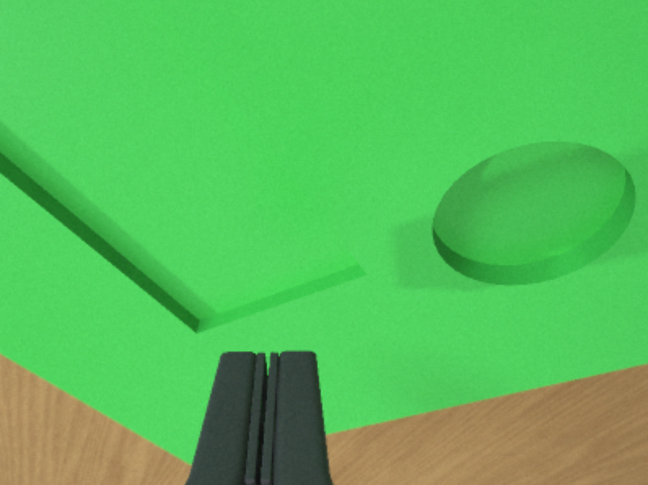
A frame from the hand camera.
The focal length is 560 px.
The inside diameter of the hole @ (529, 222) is 34 millimetres.
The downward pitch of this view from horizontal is 45 deg.
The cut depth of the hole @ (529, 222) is 5 millimetres.
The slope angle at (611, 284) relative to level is 0 deg.
